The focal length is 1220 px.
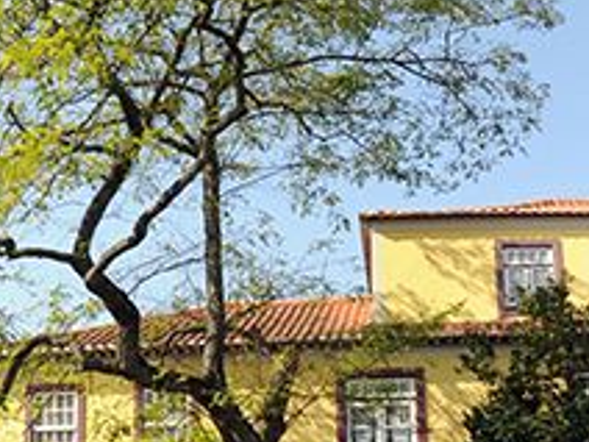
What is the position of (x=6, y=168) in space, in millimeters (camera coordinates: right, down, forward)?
(-3015, -536, 13627)

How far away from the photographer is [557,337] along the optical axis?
1778 centimetres

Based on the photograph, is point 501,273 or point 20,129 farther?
point 501,273

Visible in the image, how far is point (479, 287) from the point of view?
70.2 ft

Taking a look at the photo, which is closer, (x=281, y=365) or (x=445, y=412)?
(x=281, y=365)

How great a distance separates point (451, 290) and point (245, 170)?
18.3 feet

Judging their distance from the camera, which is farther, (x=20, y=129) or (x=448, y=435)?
(x=448, y=435)

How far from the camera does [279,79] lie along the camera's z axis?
16683 millimetres

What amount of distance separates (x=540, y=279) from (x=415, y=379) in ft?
9.94

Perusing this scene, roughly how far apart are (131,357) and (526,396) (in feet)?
19.3

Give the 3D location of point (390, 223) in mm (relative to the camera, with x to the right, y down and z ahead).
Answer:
(1709, 50, 21686)

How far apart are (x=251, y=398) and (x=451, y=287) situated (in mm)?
5343

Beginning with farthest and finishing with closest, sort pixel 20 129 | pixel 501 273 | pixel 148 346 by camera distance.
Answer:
1. pixel 501 273
2. pixel 148 346
3. pixel 20 129

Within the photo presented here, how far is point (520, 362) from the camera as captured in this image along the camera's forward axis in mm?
17978

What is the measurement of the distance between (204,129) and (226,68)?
32.5 inches

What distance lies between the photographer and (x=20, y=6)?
1417 centimetres

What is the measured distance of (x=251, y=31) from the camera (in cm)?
1649

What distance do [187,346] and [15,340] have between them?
300 cm

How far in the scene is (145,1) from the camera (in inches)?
579

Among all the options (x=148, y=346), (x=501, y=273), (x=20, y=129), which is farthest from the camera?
(x=501, y=273)

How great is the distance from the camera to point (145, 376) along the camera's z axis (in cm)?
1596

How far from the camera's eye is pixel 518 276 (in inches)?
848

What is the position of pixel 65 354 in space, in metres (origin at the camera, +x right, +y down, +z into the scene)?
(-2.93, 1.75, 16.28)
